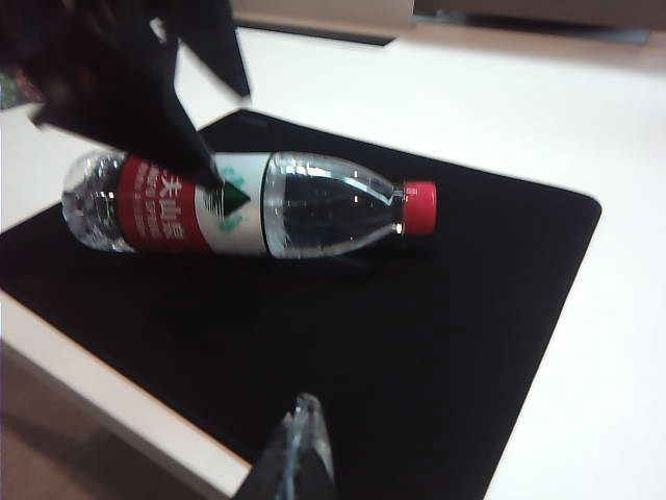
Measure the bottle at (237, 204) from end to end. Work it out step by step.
Physical span: about 22.0 cm
Edge pixels: (62, 203), (435, 206)
Span in the image = sqrt((435 - 62)^2 + (206 - 203)^2) = 373 px
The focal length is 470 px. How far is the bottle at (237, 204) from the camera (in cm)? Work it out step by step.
Distance from the camera = focal length * physical span / span in the image = 470 * 22.0 / 373 = 27.7 cm
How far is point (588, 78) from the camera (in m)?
0.529
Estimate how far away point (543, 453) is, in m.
0.203
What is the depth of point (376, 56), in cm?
62.2
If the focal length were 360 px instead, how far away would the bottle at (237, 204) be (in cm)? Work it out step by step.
Distance from the camera = focal length * physical span / span in the image = 360 * 22.0 / 373 = 21.2 cm
